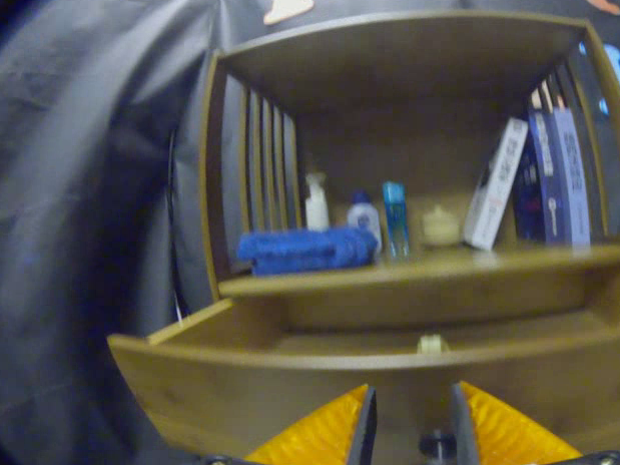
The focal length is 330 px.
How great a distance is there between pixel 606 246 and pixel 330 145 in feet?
1.96

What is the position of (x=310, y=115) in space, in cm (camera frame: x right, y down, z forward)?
(-1.7, -31.1, 73.1)

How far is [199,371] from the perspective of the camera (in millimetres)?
187

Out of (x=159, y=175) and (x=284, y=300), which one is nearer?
(x=284, y=300)

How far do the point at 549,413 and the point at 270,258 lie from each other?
0.38 m

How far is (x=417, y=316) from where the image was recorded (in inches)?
17.63

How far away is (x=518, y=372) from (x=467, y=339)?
283mm

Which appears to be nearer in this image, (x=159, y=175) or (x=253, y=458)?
(x=253, y=458)

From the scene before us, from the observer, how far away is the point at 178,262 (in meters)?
0.84

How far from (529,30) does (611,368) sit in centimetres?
49.7

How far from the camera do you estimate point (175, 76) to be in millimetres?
821

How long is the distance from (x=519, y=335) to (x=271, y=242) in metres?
0.36

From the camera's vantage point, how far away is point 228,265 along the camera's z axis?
1.471 feet

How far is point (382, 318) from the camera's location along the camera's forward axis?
0.47 metres

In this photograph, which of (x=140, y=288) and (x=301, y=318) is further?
(x=140, y=288)

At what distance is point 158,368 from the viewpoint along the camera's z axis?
20.4 cm

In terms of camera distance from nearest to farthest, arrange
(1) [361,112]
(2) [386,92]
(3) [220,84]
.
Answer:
(3) [220,84], (2) [386,92], (1) [361,112]

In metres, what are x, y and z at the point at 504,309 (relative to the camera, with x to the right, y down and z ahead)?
(0.278, 0.128, 0.403)

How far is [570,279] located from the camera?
0.36 m

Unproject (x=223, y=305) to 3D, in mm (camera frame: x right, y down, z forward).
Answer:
(-115, 100, 403)

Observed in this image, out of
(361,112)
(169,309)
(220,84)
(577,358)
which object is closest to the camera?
(577,358)

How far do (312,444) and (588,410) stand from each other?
6.24 inches

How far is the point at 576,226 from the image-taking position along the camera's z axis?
0.38 m
